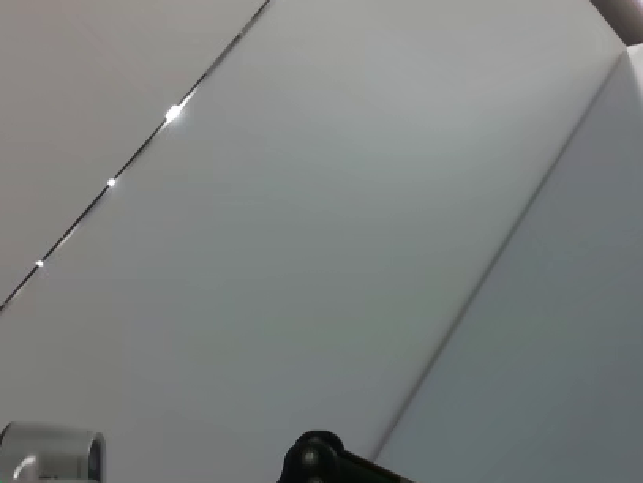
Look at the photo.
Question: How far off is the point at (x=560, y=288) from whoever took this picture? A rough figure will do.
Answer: Around 37 in.

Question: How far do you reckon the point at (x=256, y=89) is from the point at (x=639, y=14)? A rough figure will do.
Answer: It's about 112 in.

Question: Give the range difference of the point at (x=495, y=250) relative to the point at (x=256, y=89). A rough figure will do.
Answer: Looks like 6 in.

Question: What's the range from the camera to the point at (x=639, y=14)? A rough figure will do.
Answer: Roughly 134 in.

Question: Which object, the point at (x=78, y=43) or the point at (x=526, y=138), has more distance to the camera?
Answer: The point at (x=526, y=138) is deeper.

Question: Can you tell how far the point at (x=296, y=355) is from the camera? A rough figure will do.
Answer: It's roughly 36 in from the lens.

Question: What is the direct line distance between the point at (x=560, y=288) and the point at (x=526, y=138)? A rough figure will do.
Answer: roughly 9 in

